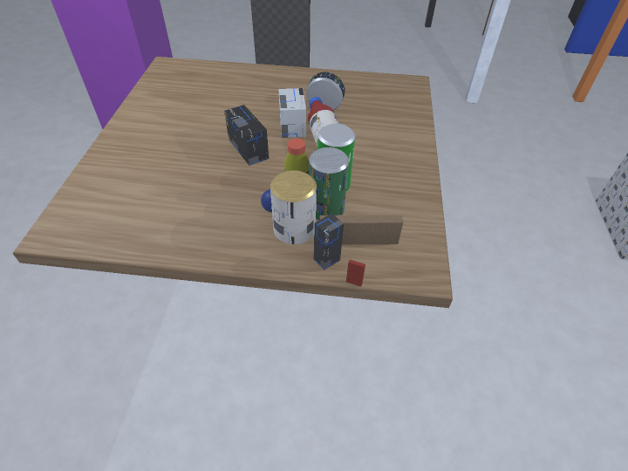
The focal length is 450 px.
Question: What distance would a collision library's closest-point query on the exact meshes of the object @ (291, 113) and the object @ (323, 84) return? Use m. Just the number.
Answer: 0.025

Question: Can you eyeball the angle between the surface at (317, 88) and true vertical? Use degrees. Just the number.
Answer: 0

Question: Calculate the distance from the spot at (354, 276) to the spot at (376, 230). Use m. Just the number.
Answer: 0.095

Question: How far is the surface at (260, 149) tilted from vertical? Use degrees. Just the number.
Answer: 0

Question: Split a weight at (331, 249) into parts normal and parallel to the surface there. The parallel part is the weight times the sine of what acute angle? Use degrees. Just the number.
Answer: 90

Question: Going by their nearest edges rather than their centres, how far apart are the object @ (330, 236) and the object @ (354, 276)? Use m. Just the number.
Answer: 0.036

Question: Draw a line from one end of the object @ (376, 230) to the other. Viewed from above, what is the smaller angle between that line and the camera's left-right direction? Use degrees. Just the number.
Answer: 1

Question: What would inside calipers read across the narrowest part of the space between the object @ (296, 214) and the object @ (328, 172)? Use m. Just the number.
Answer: 0.007

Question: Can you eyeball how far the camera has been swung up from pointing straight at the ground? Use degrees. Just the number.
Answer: 42

